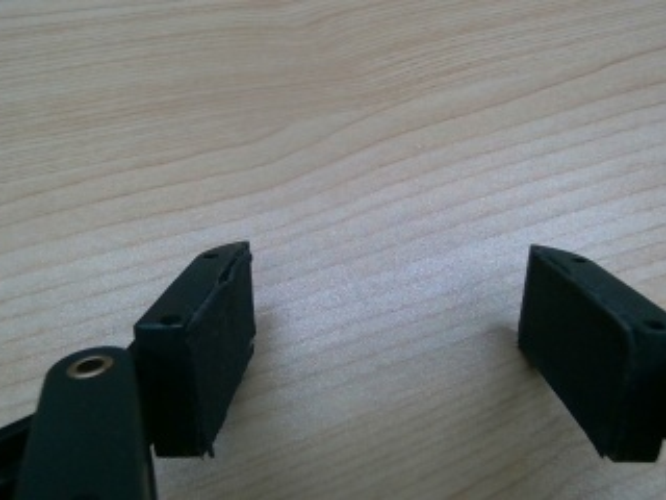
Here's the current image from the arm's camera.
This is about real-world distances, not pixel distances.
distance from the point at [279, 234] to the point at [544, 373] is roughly 7.1 cm
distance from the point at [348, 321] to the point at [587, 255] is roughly 6.5 cm
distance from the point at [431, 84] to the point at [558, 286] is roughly 9.7 cm
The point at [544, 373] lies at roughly 8.3 cm from the camera.
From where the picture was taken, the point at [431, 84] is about 15.0 cm away.
